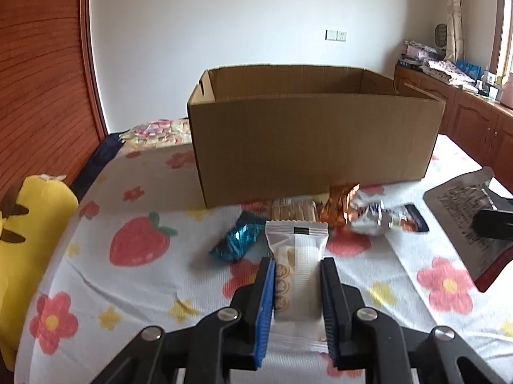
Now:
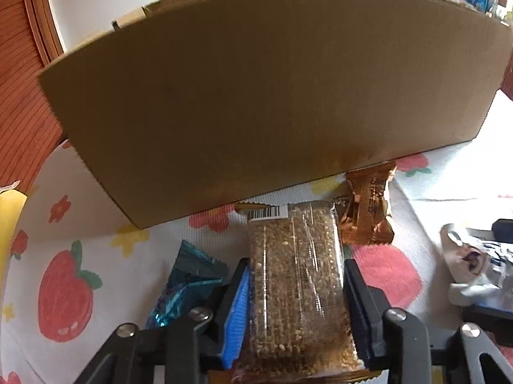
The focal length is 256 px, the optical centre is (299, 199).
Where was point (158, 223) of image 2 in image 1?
[221, 206]
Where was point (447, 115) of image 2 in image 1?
[395, 161]
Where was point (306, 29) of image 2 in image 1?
[317, 114]
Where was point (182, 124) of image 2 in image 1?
[256, 149]
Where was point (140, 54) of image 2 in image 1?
[247, 113]
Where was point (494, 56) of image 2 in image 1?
[426, 122]
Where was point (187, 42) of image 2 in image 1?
[268, 113]
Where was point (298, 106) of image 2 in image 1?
[310, 149]
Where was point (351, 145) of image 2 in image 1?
[335, 174]
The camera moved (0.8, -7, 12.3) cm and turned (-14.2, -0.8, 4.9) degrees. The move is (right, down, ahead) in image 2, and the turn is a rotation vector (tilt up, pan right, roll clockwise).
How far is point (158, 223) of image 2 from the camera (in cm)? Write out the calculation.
Match in image 1: (221, 206)
Lens distortion: too large to triangulate
Estimated depth ≈ 15.2 cm
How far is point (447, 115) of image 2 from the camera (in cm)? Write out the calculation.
Match in image 1: (395, 161)
Lens distortion: too large to triangulate
Estimated depth ≈ 16.3 cm
